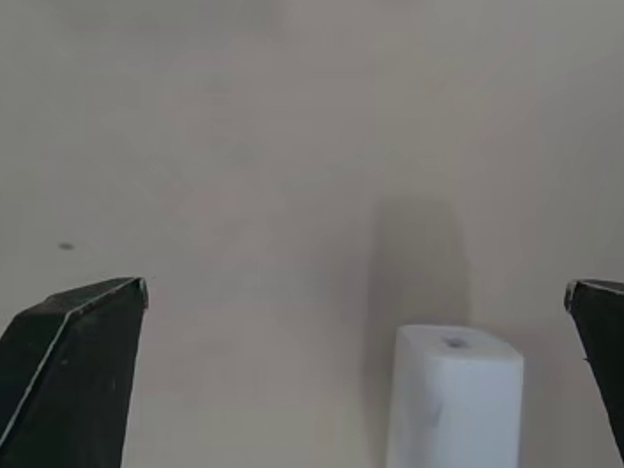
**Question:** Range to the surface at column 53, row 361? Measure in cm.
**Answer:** 7 centimeters from the camera.

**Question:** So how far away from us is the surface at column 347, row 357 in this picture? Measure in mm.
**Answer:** Its depth is about 178 millimeters.

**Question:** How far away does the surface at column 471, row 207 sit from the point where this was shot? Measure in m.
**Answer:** Estimated at 0.18 meters.

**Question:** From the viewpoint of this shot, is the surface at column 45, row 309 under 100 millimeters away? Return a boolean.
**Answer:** true

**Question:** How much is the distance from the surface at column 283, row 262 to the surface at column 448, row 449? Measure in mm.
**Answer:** They're about 59 millimeters apart.

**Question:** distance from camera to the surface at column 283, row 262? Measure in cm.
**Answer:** Approximately 17 centimeters.

